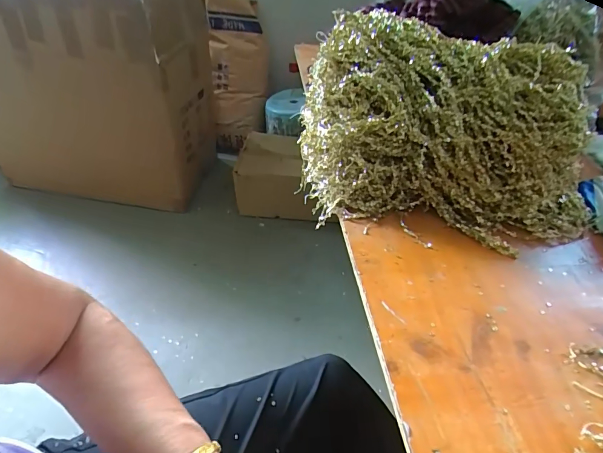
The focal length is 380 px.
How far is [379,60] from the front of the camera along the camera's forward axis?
506 mm

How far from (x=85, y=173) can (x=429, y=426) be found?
4.331 ft

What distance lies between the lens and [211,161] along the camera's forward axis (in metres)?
1.361

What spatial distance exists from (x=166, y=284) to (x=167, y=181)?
1.251ft

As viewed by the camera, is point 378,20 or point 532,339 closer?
point 532,339

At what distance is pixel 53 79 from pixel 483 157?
1087 millimetres

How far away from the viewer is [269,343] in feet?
3.452

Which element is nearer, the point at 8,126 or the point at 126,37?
the point at 126,37

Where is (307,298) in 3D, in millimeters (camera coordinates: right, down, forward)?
(19, 215, 1137)

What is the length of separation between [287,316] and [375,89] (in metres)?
0.746

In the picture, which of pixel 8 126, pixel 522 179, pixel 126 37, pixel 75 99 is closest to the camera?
pixel 522 179

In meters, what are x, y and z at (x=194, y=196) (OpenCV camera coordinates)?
(-0.392, -0.110, 1.379)

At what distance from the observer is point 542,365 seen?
0.385m

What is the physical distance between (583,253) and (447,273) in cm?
21.5

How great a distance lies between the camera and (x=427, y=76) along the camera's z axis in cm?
49.1

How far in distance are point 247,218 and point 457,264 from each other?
1032 mm

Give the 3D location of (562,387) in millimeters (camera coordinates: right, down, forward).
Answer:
(255, 156, 368)

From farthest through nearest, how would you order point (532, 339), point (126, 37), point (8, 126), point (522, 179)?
point (8, 126), point (126, 37), point (522, 179), point (532, 339)

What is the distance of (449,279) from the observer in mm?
465

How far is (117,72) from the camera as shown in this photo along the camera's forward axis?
996 millimetres

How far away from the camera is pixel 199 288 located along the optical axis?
44.55 inches

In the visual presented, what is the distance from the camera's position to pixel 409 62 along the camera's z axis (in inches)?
19.16
